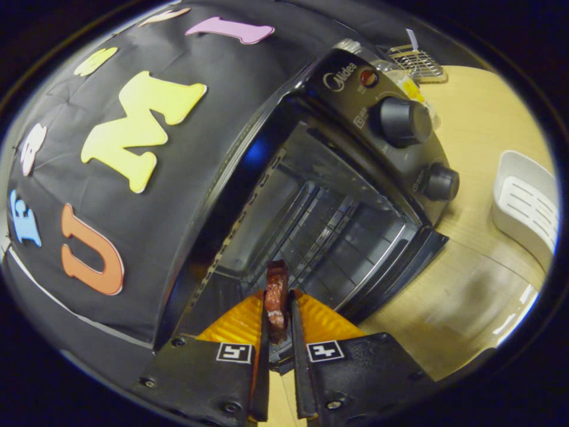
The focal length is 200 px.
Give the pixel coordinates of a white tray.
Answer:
(526, 204)

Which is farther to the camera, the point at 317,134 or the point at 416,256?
the point at 416,256

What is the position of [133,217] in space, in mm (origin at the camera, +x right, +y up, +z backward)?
(-400, -8, -390)

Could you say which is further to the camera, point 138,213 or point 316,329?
point 138,213

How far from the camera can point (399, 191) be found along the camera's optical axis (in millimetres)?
114

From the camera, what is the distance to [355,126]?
0.080m

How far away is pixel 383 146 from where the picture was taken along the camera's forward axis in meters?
0.090

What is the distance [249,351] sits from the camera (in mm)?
55

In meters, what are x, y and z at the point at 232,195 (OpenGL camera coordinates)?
(-0.023, 0.009, -0.080)

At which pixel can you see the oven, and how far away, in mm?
(367, 101), 77 mm

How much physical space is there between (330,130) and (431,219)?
135 mm

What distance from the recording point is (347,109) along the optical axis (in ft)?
0.248

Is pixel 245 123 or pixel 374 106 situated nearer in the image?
pixel 374 106

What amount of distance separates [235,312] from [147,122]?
1.728 feet

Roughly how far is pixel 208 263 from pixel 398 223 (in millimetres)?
170

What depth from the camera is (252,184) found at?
0.267 ft

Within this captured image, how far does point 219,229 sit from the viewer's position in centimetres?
8.4

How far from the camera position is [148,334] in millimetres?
488

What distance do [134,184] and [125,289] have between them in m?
0.402
